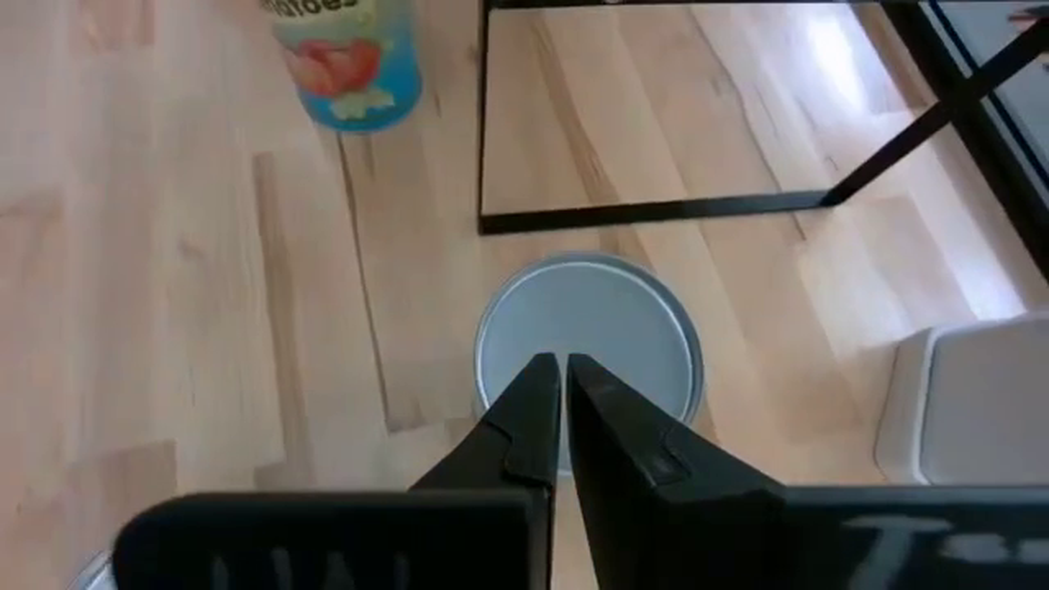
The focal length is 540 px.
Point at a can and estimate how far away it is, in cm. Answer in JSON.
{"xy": [348, 46], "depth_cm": 22.5}
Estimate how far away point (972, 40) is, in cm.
33.1
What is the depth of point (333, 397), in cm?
23.6
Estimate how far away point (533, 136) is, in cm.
29.3
